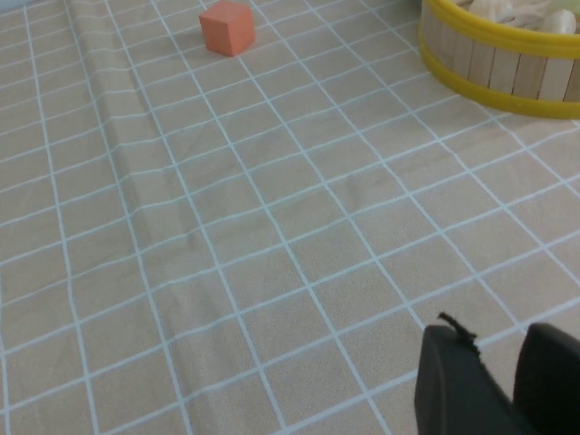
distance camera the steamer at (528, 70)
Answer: The camera is 16.3 inches from the steamer at (528, 70).
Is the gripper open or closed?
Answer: Closed
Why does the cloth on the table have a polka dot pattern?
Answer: The cloth doesn't have polka dots; it has a grid of light lines.
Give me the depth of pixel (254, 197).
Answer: Maybe 16.4 inches.
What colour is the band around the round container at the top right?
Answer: Yellow
